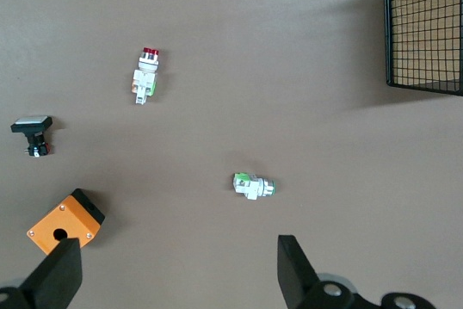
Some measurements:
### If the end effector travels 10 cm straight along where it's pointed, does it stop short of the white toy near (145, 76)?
Yes

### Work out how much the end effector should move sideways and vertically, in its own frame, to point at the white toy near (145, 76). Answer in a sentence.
To line the gripper up with the white toy near (145, 76) in its own frame, it should move 0.074 m to the left and 0.095 m up.

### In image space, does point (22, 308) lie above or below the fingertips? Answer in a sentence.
Point (22, 308) appears below the fingertips in the 2D image.

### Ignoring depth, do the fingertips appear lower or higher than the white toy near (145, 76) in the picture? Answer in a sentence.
In the picture, the fingertips appear lower than the white toy near (145, 76).

